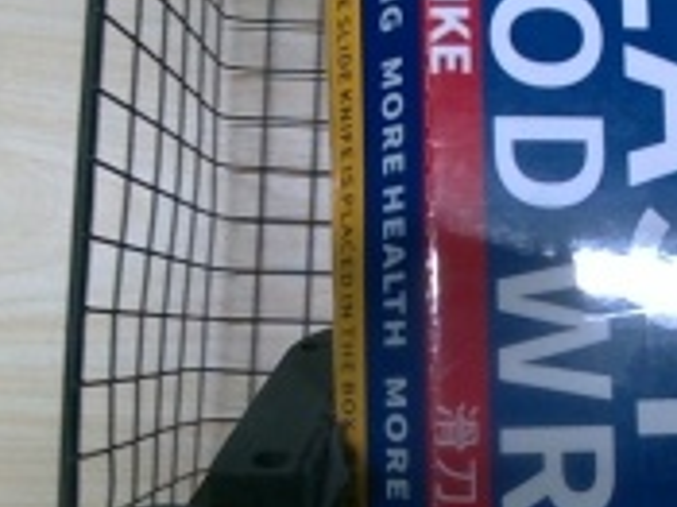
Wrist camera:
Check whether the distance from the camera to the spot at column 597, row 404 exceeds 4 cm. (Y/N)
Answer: Y.
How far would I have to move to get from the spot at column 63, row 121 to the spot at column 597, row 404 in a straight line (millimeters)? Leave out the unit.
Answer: 199
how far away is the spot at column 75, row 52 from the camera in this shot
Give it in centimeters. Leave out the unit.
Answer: 24.1
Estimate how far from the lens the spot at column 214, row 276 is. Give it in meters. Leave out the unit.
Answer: 0.229
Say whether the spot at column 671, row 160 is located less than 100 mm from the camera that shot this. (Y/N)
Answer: Y.
